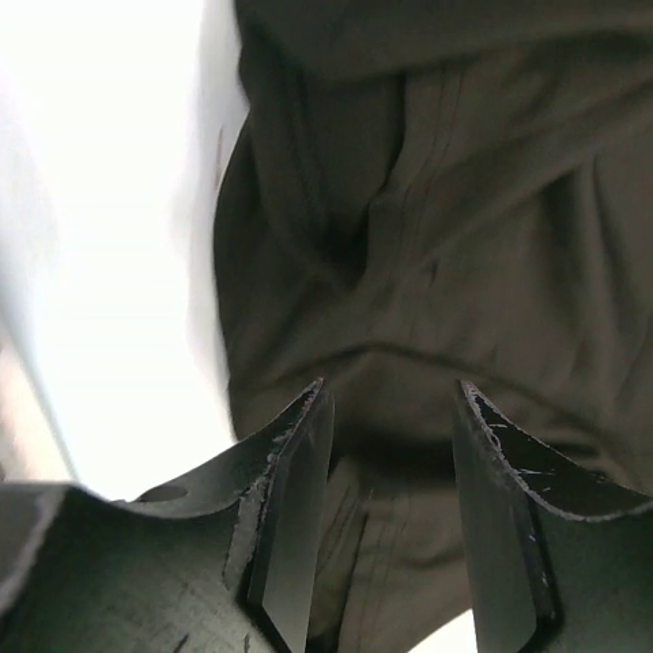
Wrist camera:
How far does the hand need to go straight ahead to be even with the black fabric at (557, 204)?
6.2 centimeters.
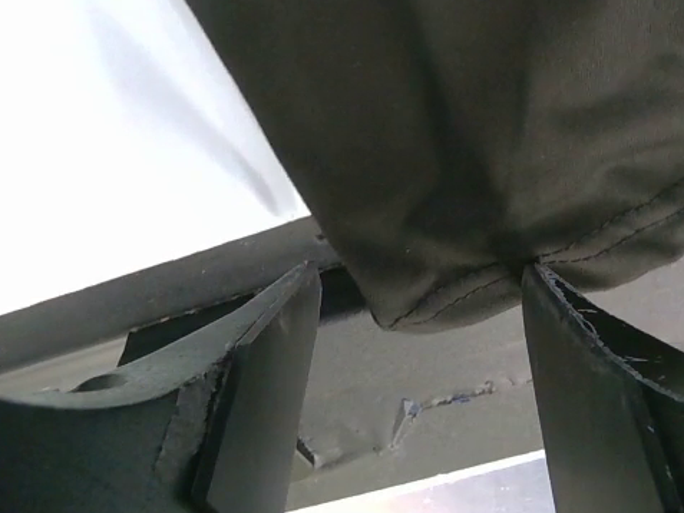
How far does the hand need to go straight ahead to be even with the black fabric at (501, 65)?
2.6 centimeters.
